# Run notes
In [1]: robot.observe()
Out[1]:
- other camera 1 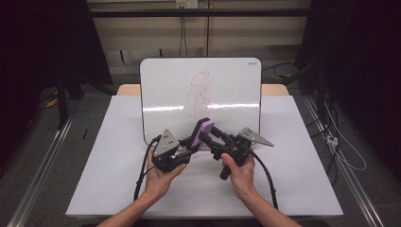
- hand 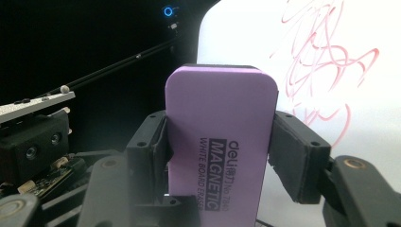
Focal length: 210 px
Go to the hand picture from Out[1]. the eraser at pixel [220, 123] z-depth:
85mm
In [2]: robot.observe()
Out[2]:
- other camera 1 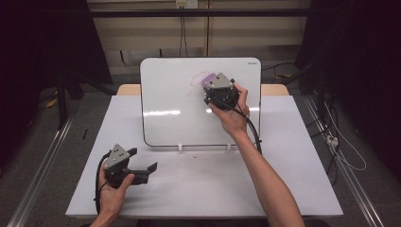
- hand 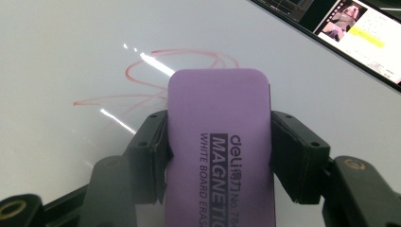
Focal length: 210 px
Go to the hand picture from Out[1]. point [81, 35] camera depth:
1113mm
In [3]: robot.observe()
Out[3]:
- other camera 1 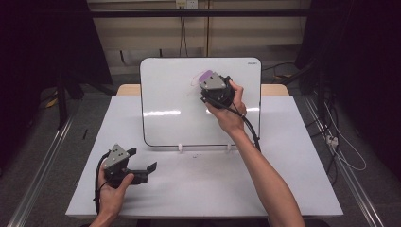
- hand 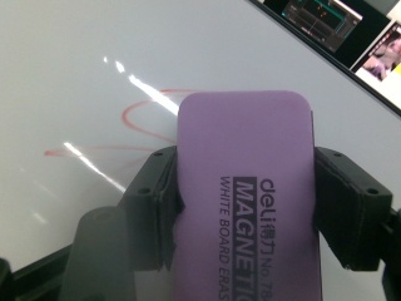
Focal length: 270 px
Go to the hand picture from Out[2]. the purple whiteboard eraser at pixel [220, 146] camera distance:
87mm
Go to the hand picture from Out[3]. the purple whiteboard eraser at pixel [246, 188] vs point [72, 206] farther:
Point [72, 206]
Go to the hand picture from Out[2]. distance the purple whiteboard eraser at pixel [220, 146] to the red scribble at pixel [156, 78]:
65mm
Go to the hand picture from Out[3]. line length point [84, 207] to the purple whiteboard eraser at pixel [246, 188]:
75mm
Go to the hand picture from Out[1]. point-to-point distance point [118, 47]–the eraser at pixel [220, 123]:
1286mm
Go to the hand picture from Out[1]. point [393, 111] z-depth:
132mm
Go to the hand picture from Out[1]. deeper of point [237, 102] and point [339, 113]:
Point [339, 113]
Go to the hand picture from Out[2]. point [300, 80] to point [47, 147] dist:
161mm
